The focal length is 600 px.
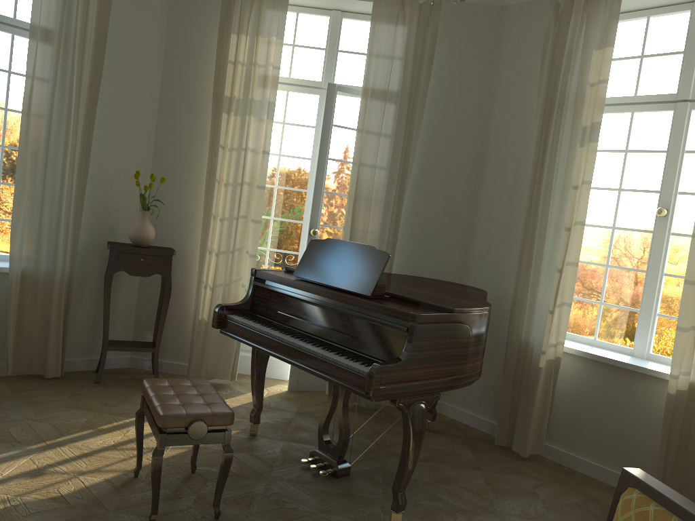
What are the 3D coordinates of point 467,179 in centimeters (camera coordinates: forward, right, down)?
(512, 102, -69)

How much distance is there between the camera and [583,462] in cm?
428

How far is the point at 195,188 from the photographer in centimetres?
524

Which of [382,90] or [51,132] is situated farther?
[382,90]

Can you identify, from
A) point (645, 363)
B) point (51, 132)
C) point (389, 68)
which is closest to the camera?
point (645, 363)

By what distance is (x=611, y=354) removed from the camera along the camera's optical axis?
14.2 feet

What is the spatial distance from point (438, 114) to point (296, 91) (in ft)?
4.30

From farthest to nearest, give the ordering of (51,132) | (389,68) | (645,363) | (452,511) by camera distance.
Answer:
(389,68) → (51,132) → (645,363) → (452,511)

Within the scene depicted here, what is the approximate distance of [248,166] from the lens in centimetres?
505

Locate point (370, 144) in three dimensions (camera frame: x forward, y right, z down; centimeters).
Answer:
(494, 19, -95)

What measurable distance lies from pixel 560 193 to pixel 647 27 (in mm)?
1419

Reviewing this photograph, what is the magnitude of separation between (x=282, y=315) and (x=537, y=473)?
6.91 feet

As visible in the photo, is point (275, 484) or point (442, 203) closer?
point (275, 484)

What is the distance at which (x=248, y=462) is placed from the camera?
12.2 feet

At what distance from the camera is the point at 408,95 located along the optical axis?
4958 millimetres

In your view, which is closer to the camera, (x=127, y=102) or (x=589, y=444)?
(x=589, y=444)

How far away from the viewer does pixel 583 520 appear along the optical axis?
11.6ft

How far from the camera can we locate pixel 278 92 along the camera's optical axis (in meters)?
5.46

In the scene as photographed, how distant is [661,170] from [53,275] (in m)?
4.58

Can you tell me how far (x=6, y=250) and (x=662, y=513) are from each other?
198 inches

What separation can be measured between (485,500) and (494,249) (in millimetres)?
2064

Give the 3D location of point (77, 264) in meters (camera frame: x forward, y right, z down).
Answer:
(4.95, -2.22, 0.03)

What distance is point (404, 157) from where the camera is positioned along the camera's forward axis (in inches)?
194
